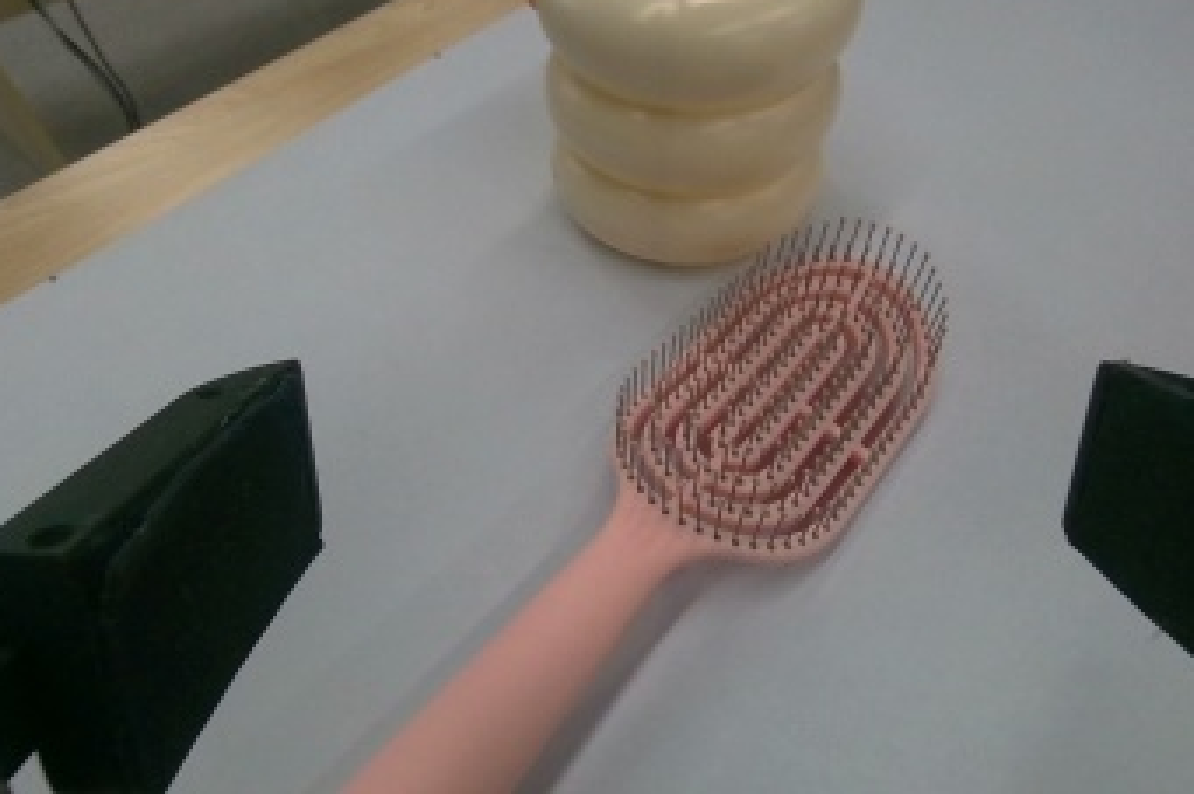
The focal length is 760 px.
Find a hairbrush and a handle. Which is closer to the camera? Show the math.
Hairbrush: at (772, 407), depth ≈ 23.5 cm
Handle: at (467, 746), depth ≈ 16.0 cm
Compare the depths: 16.0 < 23.5
Closer to the camera: handle
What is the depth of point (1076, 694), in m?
0.190
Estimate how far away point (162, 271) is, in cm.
29.5
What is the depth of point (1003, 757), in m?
0.182
